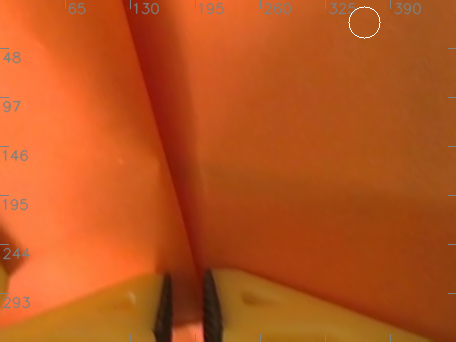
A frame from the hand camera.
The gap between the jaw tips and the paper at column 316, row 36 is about 5.0 centimeters.
